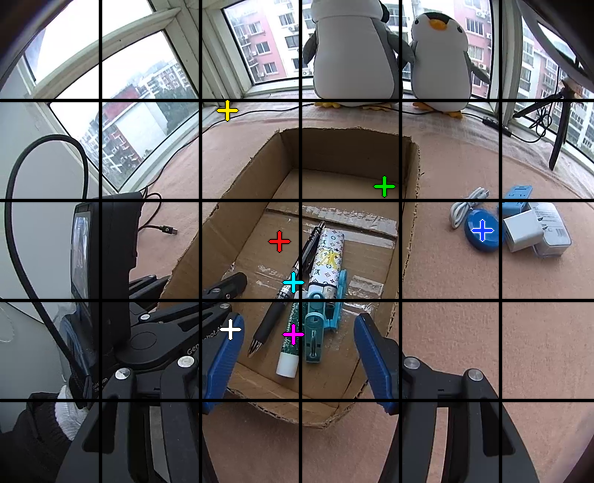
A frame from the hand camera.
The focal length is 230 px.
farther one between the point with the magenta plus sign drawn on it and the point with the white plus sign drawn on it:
The point with the magenta plus sign drawn on it.
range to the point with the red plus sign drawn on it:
9.6 in.
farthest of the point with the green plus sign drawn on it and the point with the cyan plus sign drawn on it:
The point with the green plus sign drawn on it.
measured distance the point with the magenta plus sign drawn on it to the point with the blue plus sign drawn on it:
8.4 in.
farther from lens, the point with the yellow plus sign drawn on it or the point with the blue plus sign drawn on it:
The point with the yellow plus sign drawn on it.
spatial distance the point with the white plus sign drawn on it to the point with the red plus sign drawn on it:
6.0 in.
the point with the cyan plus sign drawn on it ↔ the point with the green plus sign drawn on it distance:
6.1 in.
